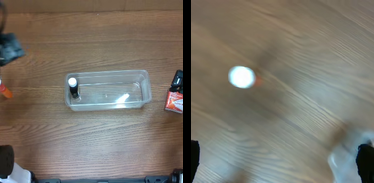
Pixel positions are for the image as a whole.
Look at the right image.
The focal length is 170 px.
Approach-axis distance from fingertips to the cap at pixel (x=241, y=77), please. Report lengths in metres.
0.177
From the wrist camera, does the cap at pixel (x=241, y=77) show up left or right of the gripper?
left
